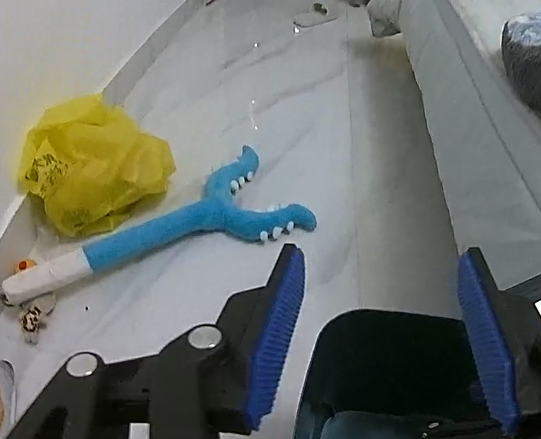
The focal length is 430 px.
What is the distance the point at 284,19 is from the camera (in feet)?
5.57

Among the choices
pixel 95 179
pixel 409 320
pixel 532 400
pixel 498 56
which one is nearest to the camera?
pixel 532 400

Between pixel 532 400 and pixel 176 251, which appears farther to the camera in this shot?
pixel 176 251

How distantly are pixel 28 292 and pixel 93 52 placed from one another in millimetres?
646

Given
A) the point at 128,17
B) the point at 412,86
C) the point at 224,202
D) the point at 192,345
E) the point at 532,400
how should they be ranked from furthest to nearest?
1. the point at 412,86
2. the point at 128,17
3. the point at 224,202
4. the point at 192,345
5. the point at 532,400

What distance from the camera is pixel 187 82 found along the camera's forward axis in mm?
1316

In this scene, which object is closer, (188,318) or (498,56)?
(498,56)

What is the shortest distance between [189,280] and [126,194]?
21.9 centimetres

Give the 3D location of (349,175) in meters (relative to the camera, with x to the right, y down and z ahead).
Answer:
(0.186, -0.104, 1.008)

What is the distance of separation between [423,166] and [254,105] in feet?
1.67

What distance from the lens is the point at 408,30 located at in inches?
41.05

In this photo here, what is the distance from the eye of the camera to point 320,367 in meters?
0.41

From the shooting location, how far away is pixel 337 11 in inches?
69.29

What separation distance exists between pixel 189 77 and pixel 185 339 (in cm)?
136.2

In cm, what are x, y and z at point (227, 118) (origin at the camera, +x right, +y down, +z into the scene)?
(-12.3, -27.4, 118.0)

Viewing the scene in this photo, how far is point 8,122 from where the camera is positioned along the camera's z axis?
2.406 ft

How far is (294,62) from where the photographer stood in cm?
142.0

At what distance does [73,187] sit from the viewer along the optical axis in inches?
30.74

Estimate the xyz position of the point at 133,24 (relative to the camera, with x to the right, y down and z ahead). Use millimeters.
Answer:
(-461, -579, 1224)

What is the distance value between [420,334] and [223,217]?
51.0cm

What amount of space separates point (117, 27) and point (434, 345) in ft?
3.78

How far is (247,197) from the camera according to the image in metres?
0.96

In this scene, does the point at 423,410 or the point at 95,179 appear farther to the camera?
the point at 95,179
